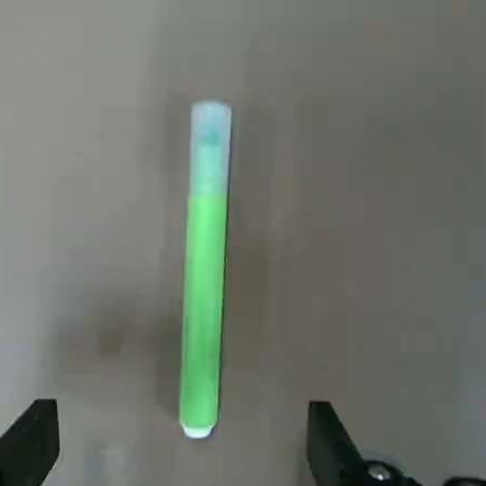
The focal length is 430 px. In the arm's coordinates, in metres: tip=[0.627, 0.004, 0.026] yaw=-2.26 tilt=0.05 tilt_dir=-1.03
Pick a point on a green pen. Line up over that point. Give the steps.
Green pen: at (206, 274)
Where the gripper would land: (187, 390)
Offset right in the picture ≈ 0.008 m
Offset up in the picture ≈ 0.047 m
Picture right, in the arm's axes = (cos(yaw), sin(yaw)) = (cos(-2.26), sin(-2.26)) = (-0.636, -0.772)
Picture up, in the arm's axes = (-sin(yaw), cos(yaw)) = (0.772, -0.636)
Move = offset right × picture right + offset up × picture up = 0.008 × (-0.636, -0.772) + 0.047 × (0.772, -0.636) = (0.031, -0.036) m
New position = tip + move = (0.627, 0.004) + (0.031, -0.036) = (0.658, -0.032) m
Distance to move = √(0.031² + (-0.036)²) = 0.048 m
Lined up before moving (within 0.02 m)? 0.048 ≥ 0.02, so no
